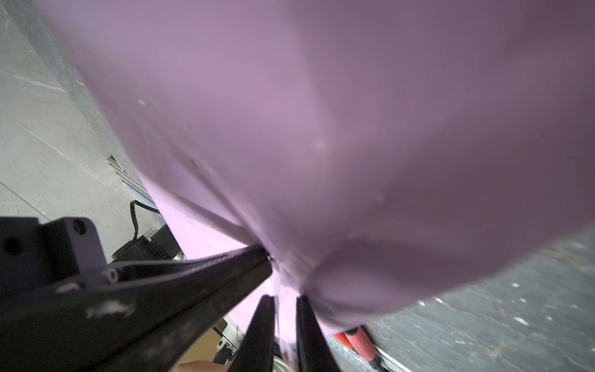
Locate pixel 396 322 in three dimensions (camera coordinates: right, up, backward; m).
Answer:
(0.110, -0.126, -0.206)

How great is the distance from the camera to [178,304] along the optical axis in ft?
0.217

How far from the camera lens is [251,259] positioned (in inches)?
3.40

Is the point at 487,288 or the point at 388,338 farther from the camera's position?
the point at 388,338

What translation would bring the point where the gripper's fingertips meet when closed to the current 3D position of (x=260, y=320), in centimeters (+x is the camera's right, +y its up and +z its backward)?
(-0.8, 0.4, 1.8)

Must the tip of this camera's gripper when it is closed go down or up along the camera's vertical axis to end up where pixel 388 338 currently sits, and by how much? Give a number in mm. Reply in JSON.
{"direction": "down", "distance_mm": 113}

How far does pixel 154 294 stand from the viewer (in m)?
0.063

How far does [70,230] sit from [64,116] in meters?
0.575

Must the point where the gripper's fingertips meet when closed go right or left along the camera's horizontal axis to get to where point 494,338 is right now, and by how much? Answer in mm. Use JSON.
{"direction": "right", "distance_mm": 146}

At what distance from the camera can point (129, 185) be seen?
592mm

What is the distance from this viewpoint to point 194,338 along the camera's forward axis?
0.067 metres

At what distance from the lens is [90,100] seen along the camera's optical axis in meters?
0.345

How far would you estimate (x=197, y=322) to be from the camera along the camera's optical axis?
2.68 inches

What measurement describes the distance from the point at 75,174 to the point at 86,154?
53mm

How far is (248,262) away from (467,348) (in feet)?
0.667

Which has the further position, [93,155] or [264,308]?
[93,155]

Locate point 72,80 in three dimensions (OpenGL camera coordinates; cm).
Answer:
(-34.3, 16.0, -33.6)

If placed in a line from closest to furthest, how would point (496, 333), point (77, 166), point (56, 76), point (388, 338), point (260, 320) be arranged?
point (260, 320) < point (496, 333) < point (388, 338) < point (56, 76) < point (77, 166)

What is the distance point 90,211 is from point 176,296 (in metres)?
0.725

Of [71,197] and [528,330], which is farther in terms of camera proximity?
[71,197]

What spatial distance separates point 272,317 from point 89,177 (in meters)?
0.700

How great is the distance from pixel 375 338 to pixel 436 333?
97 millimetres

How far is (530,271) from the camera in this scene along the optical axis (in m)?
0.104

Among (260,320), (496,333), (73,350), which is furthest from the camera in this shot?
(496,333)

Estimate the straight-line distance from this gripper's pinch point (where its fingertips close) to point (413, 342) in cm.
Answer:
20.1

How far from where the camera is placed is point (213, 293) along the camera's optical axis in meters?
0.073

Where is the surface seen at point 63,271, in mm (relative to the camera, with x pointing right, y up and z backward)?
(-99, -36, -93)
